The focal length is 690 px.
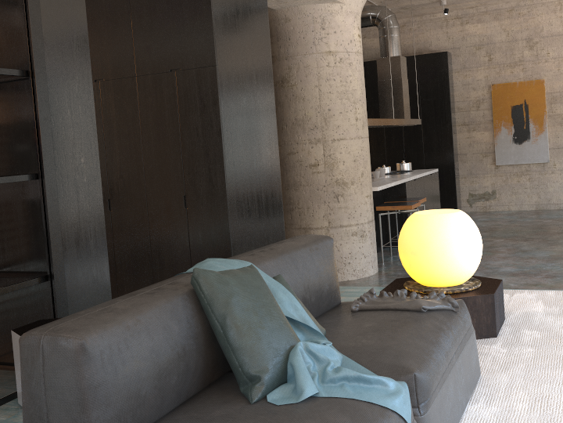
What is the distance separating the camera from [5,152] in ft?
11.9

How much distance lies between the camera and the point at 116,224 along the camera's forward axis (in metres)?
5.68

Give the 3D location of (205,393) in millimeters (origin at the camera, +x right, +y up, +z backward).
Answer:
(-230, -547, -2119)

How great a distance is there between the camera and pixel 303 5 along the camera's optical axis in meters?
7.36

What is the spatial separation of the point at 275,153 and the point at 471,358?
11.1 ft

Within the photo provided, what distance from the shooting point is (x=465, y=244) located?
370 cm

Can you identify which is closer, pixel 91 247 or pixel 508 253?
pixel 91 247

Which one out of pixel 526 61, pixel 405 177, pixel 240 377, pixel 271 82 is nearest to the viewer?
pixel 240 377

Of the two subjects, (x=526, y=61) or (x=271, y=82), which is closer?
(x=271, y=82)

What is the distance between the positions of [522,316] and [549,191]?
30.5 ft

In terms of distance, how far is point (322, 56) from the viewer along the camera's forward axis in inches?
293

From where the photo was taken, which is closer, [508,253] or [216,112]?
[216,112]

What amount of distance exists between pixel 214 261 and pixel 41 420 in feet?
2.93

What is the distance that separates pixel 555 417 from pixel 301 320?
106 cm

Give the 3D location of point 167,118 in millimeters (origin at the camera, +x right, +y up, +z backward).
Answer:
(-884, 720, -5357)

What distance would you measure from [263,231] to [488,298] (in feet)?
8.14

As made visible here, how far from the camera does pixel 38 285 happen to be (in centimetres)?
364

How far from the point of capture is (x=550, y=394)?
2.85 metres

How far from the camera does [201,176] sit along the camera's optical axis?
529 centimetres

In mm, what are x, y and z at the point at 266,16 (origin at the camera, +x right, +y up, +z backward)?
(-132, 1691, -5938)

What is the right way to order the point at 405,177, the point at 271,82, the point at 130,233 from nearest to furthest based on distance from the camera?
the point at 130,233
the point at 271,82
the point at 405,177

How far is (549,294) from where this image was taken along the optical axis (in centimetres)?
447

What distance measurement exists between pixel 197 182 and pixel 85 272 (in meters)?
1.75
